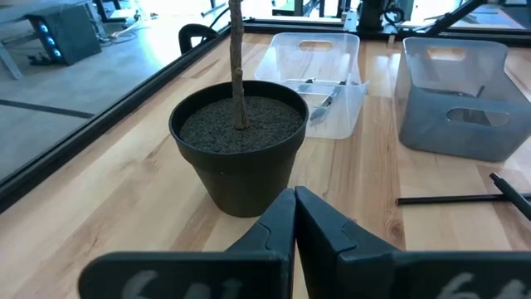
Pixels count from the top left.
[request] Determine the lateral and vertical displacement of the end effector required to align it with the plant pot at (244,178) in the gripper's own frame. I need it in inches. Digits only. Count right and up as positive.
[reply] -1.2, -1.5
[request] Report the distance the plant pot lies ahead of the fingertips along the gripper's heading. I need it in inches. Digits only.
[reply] 4.0
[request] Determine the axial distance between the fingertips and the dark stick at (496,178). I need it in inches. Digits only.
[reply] 6.4
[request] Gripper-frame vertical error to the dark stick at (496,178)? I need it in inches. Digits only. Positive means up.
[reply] -2.7
